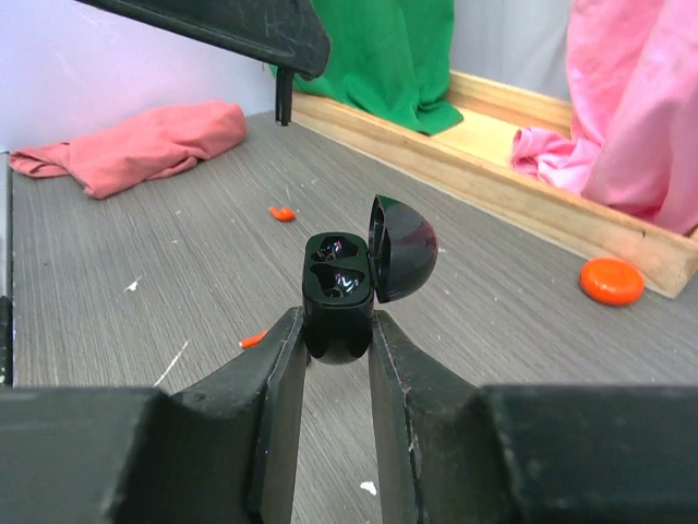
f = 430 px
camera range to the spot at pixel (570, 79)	51.6 cm
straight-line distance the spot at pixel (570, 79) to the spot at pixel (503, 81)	20.7 cm
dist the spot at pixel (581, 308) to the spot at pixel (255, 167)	41.1 cm
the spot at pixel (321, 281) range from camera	12.5 cm
